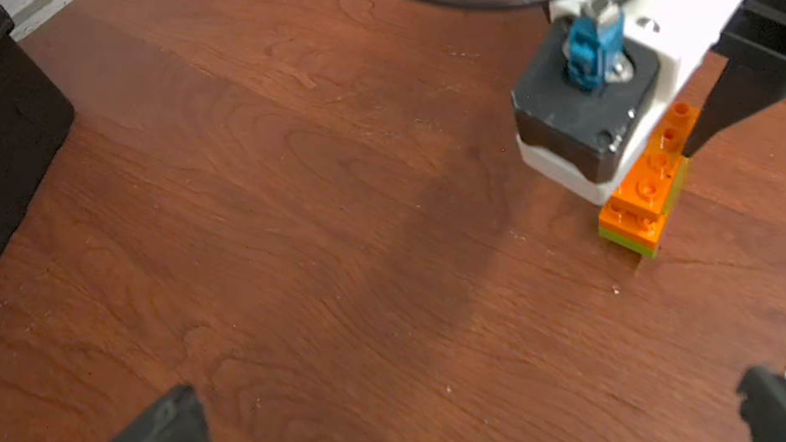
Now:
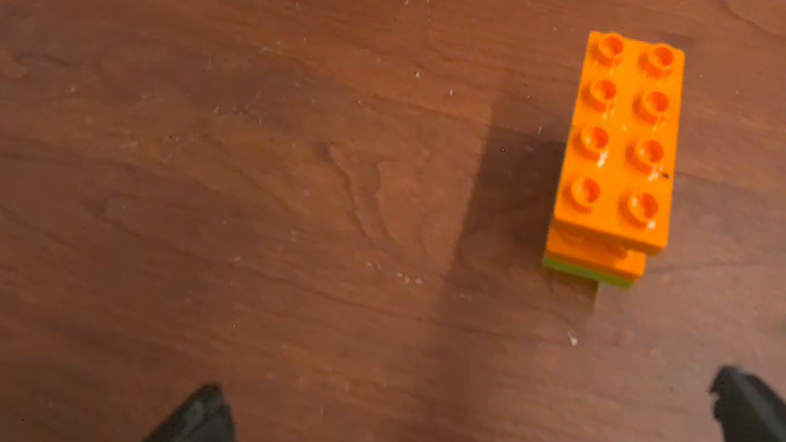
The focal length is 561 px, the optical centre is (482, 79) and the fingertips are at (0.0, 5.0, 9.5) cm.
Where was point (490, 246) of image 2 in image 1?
[571, 226]
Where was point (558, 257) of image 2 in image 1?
[606, 226]
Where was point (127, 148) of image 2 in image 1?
[365, 135]
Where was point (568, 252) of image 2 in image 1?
[612, 222]
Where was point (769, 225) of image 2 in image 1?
[775, 247]
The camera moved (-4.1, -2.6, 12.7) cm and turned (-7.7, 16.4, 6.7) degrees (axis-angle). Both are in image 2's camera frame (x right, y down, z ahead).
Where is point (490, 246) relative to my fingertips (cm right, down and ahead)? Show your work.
In image 1: (571, 226)
Lens distortion: small
With the camera's turn undone = (571, 226) rotated by (7.7, -16.4, -6.7) degrees = (421, 145)
Disparity in y = 145 - 246 = -101 px
Pixels from centre = 145 - 79 = 66 px
Depth = (focal length · move down - pixels from centre · move ahead) / disparity = (561 · (-2.6) - 66 · 12.7) / (-101) = (-1458.6 - 838.2) / (-101) = -2296.8 / (-101) = 22.7 cm
Right of the camera ≈ 0.3 cm
Down from the camera ≈ 6.3 cm
Offset = (right, down, depth) - fingertips = (0.3, 6.3, 22.7) - (0.0, 5.0, 9.5) = (0.3, 1.3, 13.2) cm
Between the fingers? no
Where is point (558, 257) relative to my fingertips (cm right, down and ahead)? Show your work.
In image 1: (606, 226)
Lens distortion: small
With the camera's turn undone = (606, 226) rotated by (7.7, -16.4, -6.7) degrees = (454, 139)
Disparity in y = 139 - 257 = -118 px
Pixels from centre = 139 - 79 = 60 px
Depth = (focal length · move down - pixels from centre · move ahead) / disparity = (561 · (-2.6) - 60 · 12.7) / (-118) = (-1458.6 - 762) / (-118) = -2220.6 / (-118) = 18.8 cm
Right of the camera ≈ 2.5 cm
Down from the camera ≈ 5.6 cm
Offset = (right, down, depth) - fingertips = (2.5, 5.6, 18.8) - (0.0, 5.0, 9.5) = (2.5, 0.6, 9.3) cm
Between the fingers? no
